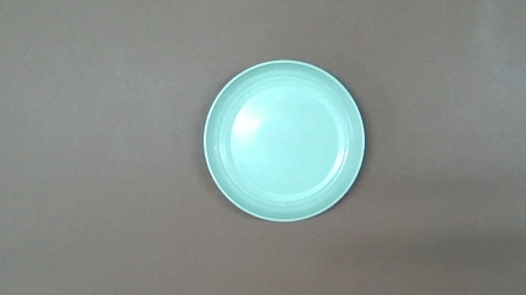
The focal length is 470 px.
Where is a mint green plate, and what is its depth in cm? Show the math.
Location: (284, 127)
Opposite edges: (204, 140), (364, 140)
Size in the image = 364 - 204 = 160 px
True size ≈ 19.9 cm
Depth = focal length * true size / size in the image = 470 * 19.9 / 160 = 58.5 cm
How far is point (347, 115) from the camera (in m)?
0.585
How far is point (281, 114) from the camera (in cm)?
59.8
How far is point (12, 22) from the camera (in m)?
0.597
